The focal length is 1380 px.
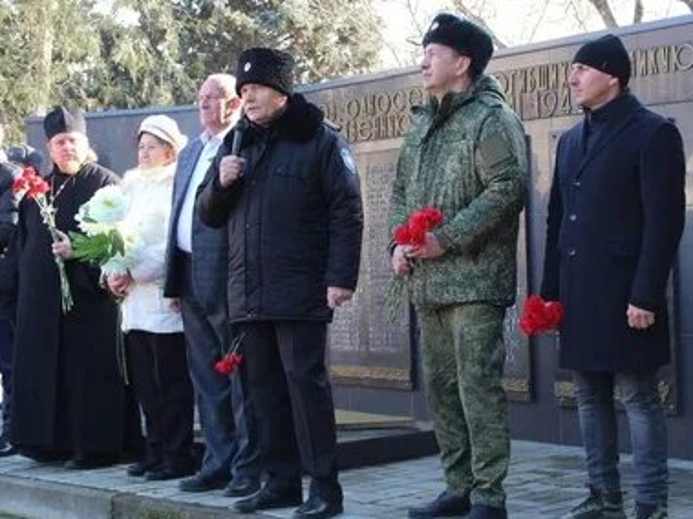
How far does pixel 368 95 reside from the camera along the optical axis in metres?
9.41

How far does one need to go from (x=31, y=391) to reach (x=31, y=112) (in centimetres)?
1184

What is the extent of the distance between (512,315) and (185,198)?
2504 mm

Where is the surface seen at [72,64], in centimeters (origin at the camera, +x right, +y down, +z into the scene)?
(-392, -278, 1968)

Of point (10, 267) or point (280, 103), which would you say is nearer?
point (280, 103)

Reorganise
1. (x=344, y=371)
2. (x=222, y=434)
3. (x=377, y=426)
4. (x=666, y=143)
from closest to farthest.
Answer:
1. (x=666, y=143)
2. (x=222, y=434)
3. (x=377, y=426)
4. (x=344, y=371)

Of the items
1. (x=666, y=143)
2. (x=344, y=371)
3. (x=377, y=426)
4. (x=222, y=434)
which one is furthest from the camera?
(x=344, y=371)

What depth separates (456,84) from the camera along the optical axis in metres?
5.62

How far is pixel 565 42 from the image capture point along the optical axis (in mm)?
8061

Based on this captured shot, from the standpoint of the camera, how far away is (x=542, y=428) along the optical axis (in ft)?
27.0

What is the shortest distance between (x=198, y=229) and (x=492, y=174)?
170 cm

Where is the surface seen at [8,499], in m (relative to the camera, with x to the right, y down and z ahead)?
(-1.76, 1.25, 7.22)

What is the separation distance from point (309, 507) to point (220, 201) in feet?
4.48

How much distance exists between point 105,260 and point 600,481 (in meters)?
2.90

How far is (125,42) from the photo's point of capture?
20.5 meters

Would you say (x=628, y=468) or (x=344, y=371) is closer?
(x=628, y=468)

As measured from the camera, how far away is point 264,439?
6.11 m

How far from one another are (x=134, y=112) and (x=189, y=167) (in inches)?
177

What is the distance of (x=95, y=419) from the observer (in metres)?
7.56

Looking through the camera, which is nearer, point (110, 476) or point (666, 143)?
point (666, 143)

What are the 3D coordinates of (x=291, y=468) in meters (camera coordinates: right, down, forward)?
(-0.24, 0.93, 6.15)

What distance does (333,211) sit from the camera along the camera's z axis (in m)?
5.84

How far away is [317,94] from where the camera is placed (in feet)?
32.5
